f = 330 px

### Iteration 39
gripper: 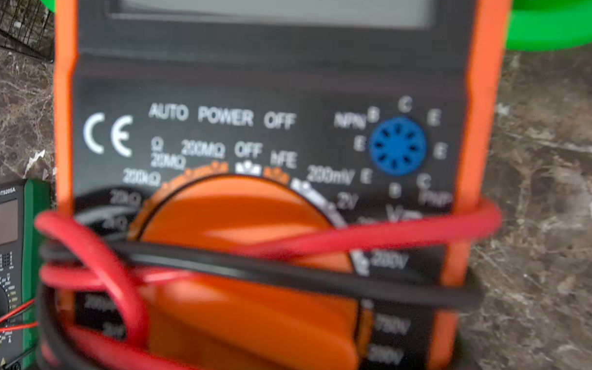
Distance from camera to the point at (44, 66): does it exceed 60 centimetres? No.
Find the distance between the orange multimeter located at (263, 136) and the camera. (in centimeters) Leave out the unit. 5.5
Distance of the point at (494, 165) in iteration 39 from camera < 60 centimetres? Yes.
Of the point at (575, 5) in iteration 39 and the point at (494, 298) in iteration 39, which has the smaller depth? point at (575, 5) in iteration 39

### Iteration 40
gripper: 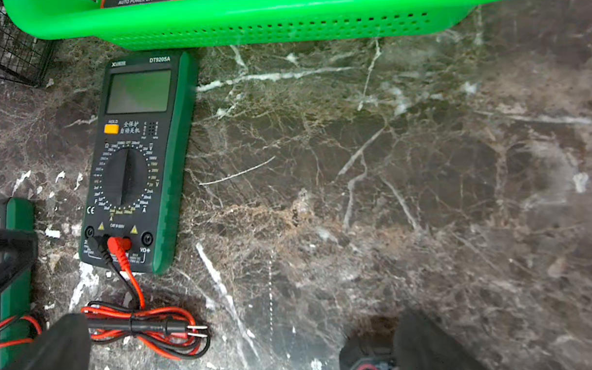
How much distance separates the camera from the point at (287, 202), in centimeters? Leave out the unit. 24.9

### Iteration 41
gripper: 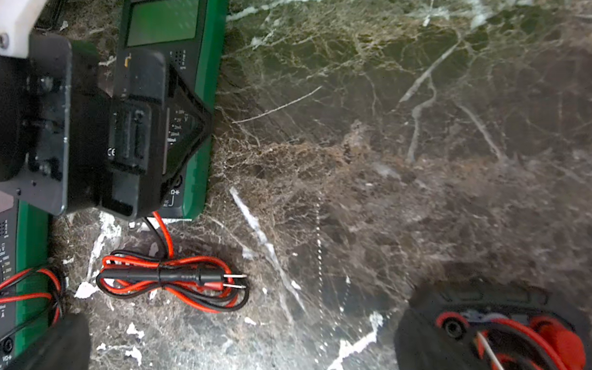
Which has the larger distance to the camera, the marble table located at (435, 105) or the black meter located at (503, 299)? marble table
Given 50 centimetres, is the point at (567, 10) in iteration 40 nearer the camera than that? Yes.
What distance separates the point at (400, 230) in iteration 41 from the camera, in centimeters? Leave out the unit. 20.4

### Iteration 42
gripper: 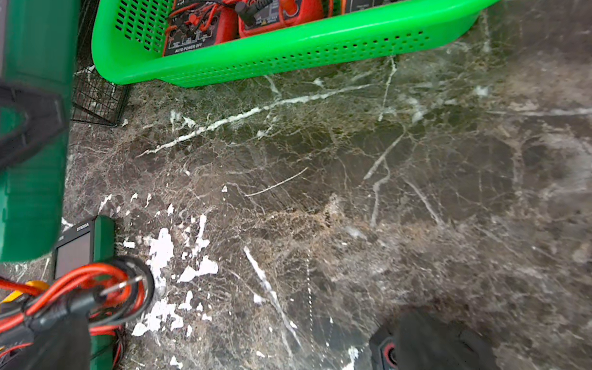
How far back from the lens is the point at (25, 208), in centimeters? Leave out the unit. 11.5
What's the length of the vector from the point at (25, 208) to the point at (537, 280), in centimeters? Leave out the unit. 27.8
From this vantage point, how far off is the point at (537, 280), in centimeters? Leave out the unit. 23.3
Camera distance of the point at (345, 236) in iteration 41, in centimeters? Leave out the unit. 21.0
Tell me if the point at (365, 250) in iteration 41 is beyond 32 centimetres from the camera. No.
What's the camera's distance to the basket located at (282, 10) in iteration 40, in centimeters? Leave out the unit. 15.9
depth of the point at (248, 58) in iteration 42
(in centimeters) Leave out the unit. 22.5
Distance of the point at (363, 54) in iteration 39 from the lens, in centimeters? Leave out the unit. 5.5
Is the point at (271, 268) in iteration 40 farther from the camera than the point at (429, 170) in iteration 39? Yes.
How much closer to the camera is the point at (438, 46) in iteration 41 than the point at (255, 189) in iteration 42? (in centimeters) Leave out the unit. 10.5
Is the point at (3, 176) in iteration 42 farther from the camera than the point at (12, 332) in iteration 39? No.
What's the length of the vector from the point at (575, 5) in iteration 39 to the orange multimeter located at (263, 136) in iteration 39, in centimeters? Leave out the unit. 17.4
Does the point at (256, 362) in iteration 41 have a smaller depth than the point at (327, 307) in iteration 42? Yes.
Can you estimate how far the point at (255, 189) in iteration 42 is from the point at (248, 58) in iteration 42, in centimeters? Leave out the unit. 12.3
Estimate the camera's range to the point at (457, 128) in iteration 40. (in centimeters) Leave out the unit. 23.5
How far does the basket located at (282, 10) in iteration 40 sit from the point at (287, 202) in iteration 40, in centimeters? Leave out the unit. 13.0
